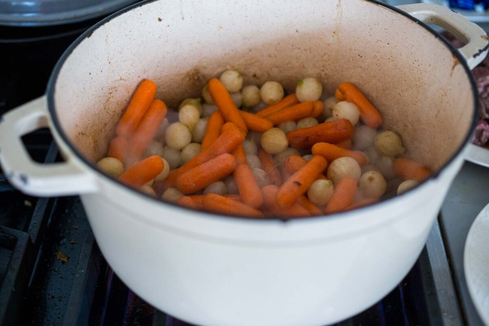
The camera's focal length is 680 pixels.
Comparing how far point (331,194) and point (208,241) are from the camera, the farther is point (331,194).
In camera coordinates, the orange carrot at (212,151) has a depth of 44.6 cm.
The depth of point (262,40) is 48.3 cm.
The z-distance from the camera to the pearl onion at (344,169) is 43.2 cm.
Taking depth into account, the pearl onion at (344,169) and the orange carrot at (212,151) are 8.6 cm apart.
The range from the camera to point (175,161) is 47.7 cm.
